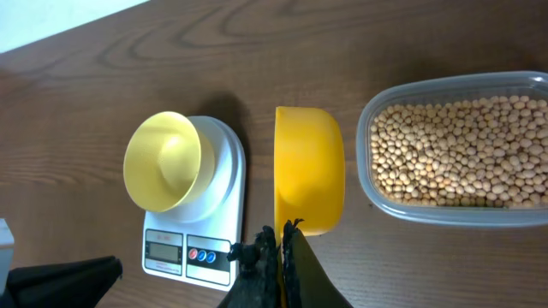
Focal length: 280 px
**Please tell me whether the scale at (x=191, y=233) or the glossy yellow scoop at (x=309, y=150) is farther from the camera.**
scale

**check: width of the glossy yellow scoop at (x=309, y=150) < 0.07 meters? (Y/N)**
Y.

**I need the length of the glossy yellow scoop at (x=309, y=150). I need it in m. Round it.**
0.05

